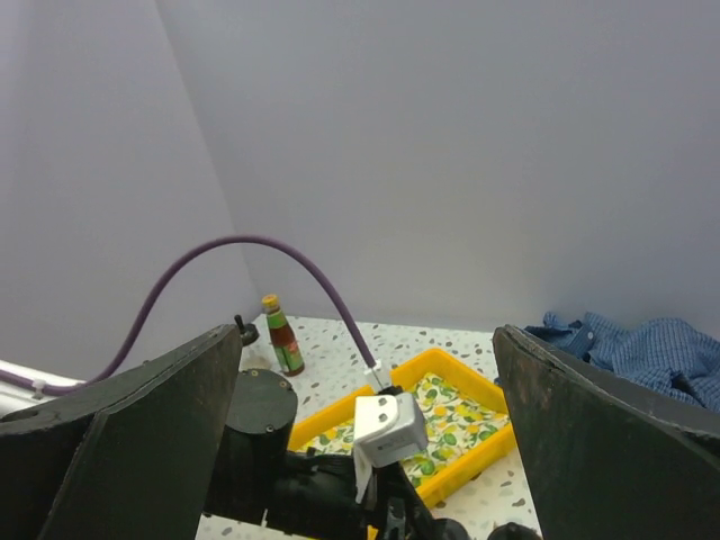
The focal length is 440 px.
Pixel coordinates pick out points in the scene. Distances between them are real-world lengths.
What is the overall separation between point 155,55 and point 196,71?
0.294 feet

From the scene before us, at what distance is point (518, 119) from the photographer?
77.7 cm

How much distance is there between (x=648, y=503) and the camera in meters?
0.068

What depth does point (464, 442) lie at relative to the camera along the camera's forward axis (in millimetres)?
685

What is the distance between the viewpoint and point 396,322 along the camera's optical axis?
111.8 centimetres

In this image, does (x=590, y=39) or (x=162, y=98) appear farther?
(x=162, y=98)

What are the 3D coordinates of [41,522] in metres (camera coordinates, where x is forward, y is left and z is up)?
(0.063, 0.047, -0.036)

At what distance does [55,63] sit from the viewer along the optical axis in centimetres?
81.9

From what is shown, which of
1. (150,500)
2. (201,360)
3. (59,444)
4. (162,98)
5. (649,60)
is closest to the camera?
(59,444)

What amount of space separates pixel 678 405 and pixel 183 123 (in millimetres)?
1183

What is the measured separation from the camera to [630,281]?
2.700 feet

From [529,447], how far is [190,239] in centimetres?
110.3

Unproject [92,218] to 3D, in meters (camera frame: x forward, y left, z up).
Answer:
(0.885, 0.558, 0.117)

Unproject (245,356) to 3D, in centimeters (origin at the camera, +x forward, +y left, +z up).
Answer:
(98.2, 27.3, -17.6)

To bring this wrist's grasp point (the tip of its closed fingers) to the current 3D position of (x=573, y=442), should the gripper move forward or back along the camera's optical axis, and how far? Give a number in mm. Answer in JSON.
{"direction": "back", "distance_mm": 58}

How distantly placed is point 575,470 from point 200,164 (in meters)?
1.176

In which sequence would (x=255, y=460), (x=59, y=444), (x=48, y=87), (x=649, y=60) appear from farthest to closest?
(x=48, y=87) > (x=649, y=60) > (x=255, y=460) > (x=59, y=444)

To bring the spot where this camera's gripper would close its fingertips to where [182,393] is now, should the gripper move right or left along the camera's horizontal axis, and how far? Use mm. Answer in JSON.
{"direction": "left", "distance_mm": 42}

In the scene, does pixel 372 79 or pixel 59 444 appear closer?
pixel 59 444

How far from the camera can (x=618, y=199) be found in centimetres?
76.6

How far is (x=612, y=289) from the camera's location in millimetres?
844

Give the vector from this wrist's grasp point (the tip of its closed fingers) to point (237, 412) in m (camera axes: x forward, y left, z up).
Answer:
(0.131, 0.082, -0.068)

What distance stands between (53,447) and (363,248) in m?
0.999

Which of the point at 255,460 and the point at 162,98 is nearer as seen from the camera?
the point at 255,460

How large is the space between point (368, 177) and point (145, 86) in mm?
540

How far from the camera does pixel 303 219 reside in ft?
3.606

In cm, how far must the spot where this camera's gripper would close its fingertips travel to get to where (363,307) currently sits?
99.5
